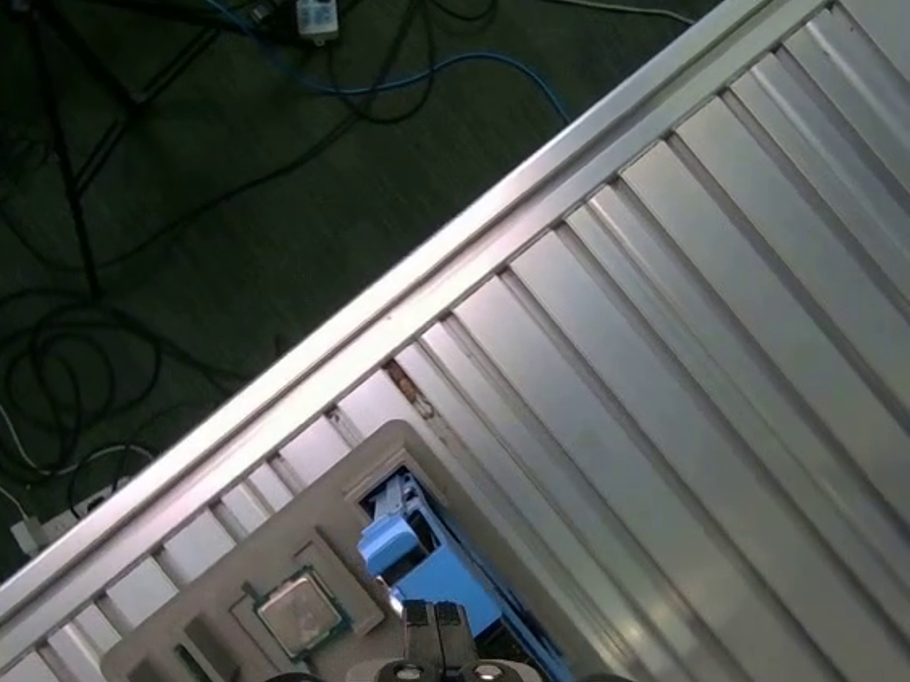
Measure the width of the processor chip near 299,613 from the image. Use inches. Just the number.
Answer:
1.3
